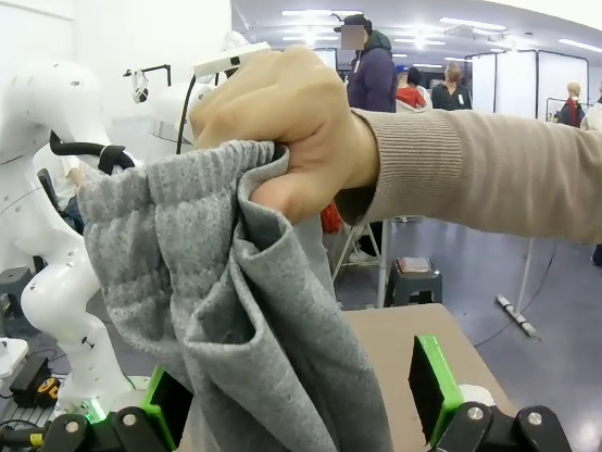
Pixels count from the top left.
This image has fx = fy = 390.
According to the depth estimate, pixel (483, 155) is 10.2 inches from the camera.
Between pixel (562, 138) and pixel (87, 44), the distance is 168.6 inches.
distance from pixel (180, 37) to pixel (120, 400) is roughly 141.2 inches
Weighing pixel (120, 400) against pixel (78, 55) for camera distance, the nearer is pixel (120, 400).
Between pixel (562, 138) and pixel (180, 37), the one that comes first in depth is pixel (562, 138).
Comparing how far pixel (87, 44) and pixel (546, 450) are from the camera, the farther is pixel (87, 44).
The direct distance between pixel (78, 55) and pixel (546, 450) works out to 174.0 inches.
